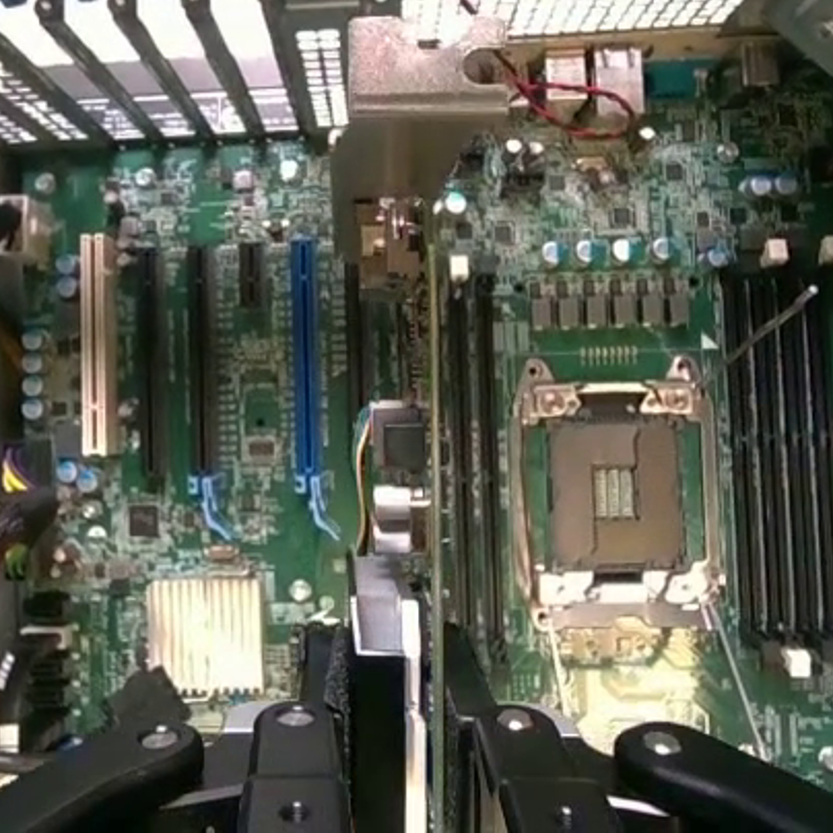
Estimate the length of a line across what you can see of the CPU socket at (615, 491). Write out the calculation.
True span ~ 8.7 cm
Edge pixels: (613, 382), (618, 617)
Apparent span = sqrt((618 - 613)**2 + (617 - 382)**2) = 235 px
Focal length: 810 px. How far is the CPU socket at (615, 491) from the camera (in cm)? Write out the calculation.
Depth = focal length * true span / apparent span = 810 * 8.7 / 235 = 30.0 cm
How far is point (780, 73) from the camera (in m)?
0.30
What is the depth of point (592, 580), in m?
0.31
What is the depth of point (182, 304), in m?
0.33
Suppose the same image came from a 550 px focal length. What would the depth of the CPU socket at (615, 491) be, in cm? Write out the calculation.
Depth = focal length * true span / apparent span = 550 * 8.7 / 235 = 20.4 cm
